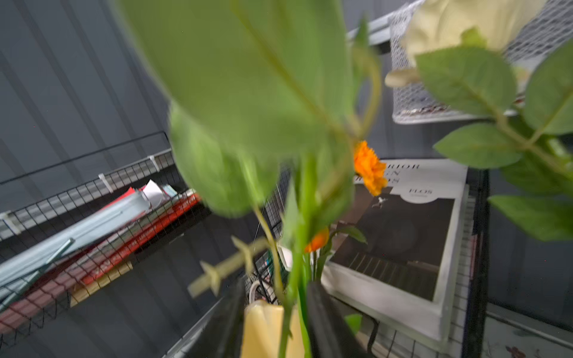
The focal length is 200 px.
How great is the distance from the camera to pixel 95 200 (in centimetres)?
37.7

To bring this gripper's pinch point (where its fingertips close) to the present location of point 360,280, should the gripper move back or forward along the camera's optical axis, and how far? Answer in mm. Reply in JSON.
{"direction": "forward", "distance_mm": 95}

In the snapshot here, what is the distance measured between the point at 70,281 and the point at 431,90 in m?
0.443

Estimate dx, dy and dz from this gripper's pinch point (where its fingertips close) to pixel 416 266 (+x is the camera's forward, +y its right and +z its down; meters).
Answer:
(0.090, 0.123, 0.027)

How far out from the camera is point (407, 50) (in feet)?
0.523

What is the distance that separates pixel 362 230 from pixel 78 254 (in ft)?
1.194

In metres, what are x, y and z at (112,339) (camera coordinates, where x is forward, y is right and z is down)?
(0.423, -0.348, 0.324)

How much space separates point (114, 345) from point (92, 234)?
0.321 metres

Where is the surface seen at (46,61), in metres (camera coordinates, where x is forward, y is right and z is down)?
(0.334, -0.387, -0.178)

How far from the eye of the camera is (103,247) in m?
0.273

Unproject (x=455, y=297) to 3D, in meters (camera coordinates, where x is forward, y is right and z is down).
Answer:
(0.179, 0.159, 0.102)

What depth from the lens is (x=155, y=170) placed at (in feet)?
1.426

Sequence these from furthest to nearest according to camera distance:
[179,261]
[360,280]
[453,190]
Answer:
1. [179,261]
2. [453,190]
3. [360,280]

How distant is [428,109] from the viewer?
0.697ft

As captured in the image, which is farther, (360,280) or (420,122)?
(420,122)

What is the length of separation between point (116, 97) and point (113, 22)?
0.435 ft

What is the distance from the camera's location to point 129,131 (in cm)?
41.8

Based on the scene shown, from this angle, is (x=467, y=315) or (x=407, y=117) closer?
(x=467, y=315)

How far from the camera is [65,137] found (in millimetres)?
356

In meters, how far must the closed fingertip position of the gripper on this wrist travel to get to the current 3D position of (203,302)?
0.574

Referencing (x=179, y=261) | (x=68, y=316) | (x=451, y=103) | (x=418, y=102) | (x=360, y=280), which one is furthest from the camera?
(x=179, y=261)

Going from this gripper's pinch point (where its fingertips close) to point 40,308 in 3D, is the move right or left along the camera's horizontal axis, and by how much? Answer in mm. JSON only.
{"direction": "left", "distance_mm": 302}

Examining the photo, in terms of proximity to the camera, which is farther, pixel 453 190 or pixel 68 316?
pixel 68 316

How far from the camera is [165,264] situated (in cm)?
48.6

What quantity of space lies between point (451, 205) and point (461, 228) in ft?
0.090

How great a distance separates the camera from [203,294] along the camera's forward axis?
554 millimetres

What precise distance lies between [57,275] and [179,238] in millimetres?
259
